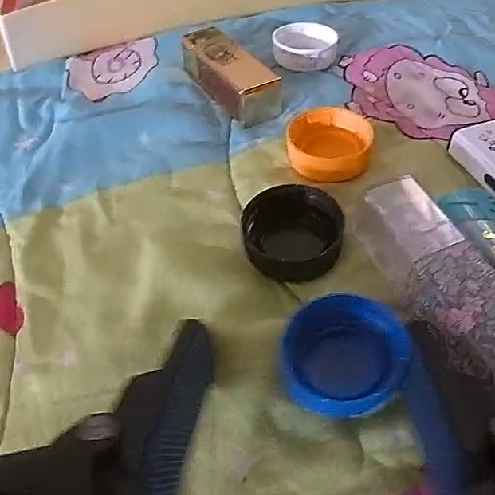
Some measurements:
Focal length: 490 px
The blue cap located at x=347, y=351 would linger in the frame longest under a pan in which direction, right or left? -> right
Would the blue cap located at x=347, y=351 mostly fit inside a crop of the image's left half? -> no
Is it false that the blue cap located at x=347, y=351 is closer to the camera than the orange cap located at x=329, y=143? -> no
